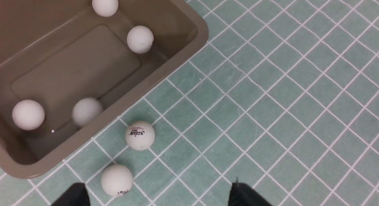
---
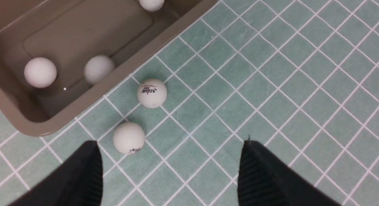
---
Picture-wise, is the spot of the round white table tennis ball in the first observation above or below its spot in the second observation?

Below

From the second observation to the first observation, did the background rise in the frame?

No

